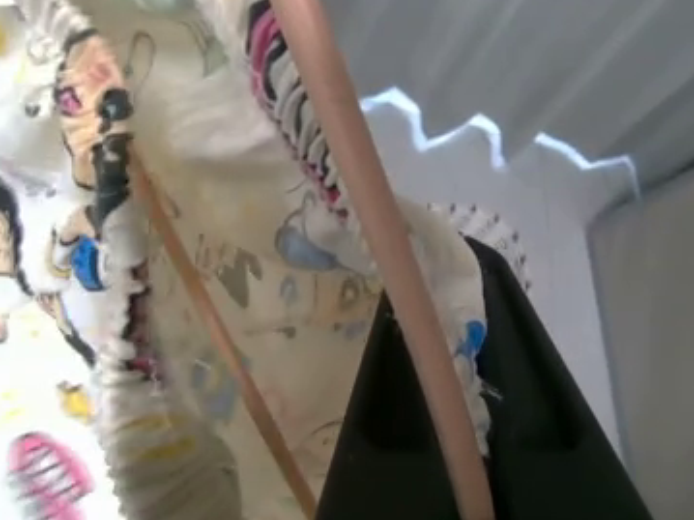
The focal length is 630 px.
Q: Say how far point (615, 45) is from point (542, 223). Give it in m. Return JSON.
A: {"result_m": 0.41}
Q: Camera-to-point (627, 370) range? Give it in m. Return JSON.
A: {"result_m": 1.25}
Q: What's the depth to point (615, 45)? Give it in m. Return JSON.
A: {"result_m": 1.19}
